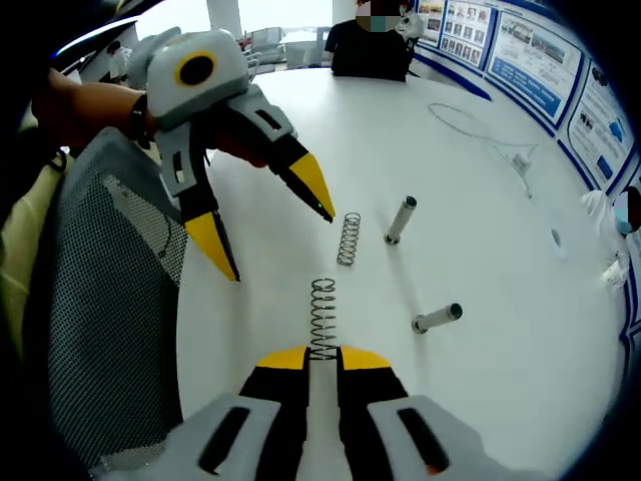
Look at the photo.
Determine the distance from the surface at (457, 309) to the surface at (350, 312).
8.8 cm
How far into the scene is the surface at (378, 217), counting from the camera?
21.7 cm
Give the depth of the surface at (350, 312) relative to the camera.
17.1 cm
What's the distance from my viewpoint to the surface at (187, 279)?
18.2 cm
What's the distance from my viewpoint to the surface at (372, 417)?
4.7 cm
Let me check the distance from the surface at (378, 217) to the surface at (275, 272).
11.8 cm
